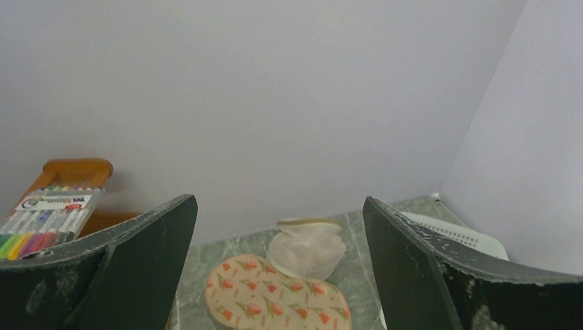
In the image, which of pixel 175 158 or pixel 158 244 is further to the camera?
pixel 175 158

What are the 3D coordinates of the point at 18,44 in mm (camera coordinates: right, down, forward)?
(-406, -178, 449)

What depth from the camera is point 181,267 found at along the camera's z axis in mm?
132

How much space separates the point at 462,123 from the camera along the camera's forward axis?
89.9 centimetres

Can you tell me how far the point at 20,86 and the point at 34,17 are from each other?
0.369 feet

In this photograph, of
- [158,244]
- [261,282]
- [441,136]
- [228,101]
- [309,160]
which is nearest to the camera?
[158,244]

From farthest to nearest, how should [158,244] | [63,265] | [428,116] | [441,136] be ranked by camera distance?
[441,136], [428,116], [158,244], [63,265]

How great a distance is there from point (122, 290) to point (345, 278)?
71.8 centimetres

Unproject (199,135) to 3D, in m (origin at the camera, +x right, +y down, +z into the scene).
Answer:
(-0.189, -0.061, 0.628)

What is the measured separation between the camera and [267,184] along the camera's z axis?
0.764 meters

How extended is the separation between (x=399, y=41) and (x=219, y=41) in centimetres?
39.4

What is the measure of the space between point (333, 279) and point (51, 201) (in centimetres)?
58.3

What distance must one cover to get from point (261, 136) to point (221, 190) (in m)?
0.165

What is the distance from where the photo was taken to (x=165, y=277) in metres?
0.114

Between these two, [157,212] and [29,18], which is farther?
[29,18]

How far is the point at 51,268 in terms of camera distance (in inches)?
2.42

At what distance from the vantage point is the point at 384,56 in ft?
2.238

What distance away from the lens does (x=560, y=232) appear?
0.725m

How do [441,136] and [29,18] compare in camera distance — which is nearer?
[29,18]

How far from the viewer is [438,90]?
79.5cm

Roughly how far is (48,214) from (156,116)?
0.238 meters

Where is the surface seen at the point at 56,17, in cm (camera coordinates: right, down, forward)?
(-34.7, -21.8, 44.7)

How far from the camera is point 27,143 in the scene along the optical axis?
0.524 metres
